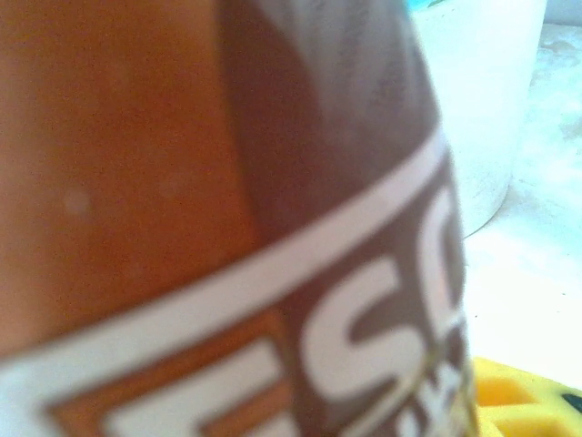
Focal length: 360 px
I'd like to know which is nearer the camera: the spot at (475,305) or the spot at (457,125). Answer in JSON.
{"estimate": "spot at (457,125)"}
I'd like to know which is nearer the camera: the spot at (533,92) or the spot at (537,244). Answer in JSON.
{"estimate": "spot at (537,244)"}
how far the spot at (532,235) from the spot at (537,244)
I need it in millimetres. Answer in JSON.
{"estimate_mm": 12}
Quick check: how far is the spot at (505,316) from the spot at (475,305)? I need it in millimetres. Answer in JSON.
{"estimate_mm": 25}
Does the spot at (532,235) fall at a range of less than 190 mm from the camera? Answer in JSON.
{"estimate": false}
From the camera, how far is the spot at (550,261)? I need it in millimetres. Answer in JSON.
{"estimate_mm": 323}
